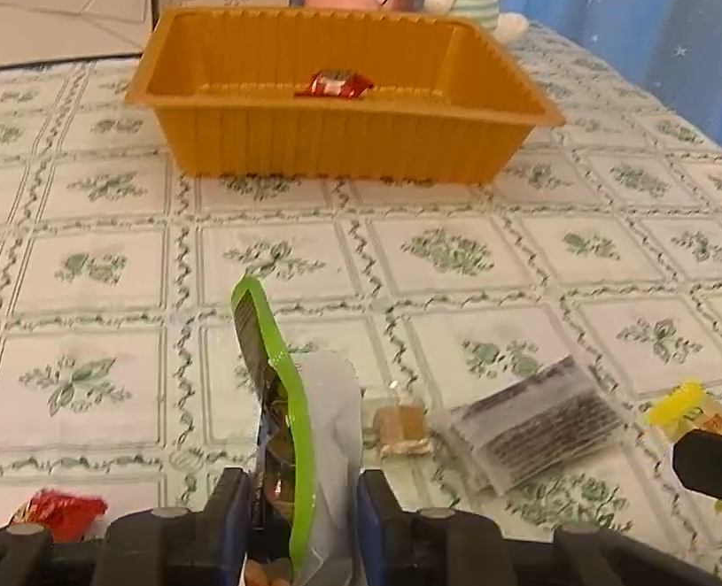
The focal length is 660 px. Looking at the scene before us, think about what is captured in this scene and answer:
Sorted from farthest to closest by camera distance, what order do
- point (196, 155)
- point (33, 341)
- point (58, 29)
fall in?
point (58, 29)
point (196, 155)
point (33, 341)

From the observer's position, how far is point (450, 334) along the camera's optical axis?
33.5 centimetres

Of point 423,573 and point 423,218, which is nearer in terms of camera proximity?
point 423,573

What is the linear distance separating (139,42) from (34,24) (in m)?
0.110

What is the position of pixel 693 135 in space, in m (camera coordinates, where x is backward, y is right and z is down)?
(-0.592, 0.335, -0.159)

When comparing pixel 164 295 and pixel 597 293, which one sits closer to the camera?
pixel 164 295

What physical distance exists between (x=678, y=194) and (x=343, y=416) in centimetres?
45.6

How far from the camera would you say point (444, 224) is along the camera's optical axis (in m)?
0.414

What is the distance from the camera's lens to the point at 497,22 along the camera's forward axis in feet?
2.228

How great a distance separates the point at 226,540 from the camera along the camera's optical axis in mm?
95

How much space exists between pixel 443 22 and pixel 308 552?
1.713ft

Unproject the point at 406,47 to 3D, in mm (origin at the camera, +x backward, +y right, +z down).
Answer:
(-552, 42, -215)

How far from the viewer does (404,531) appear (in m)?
0.102

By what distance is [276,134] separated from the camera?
403 mm

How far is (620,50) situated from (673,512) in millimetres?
897

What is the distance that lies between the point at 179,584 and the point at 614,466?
239mm

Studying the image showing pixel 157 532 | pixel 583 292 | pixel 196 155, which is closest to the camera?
pixel 157 532

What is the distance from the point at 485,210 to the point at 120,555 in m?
0.381

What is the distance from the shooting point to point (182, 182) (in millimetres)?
422

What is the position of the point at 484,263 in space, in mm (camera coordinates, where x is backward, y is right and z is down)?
(-387, 73, -18)

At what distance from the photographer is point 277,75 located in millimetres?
549

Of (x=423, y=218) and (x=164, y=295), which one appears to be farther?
(x=423, y=218)

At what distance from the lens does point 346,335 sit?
325 mm
